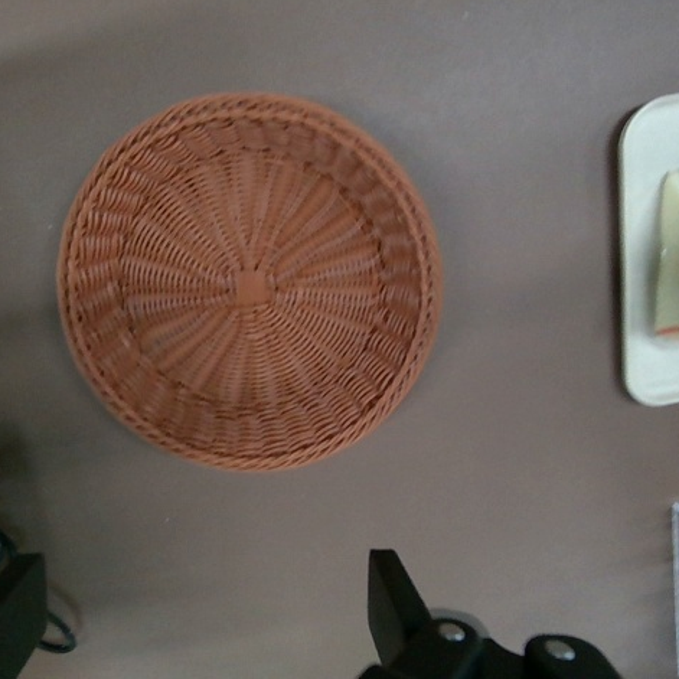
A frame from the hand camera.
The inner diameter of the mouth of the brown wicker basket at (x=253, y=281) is 10.8 inches.
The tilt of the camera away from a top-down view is 17°.
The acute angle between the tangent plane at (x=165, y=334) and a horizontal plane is 3°.
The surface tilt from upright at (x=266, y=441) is 40°.
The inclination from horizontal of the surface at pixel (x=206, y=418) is 48°.
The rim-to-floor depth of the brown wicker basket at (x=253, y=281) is 1.9 inches.
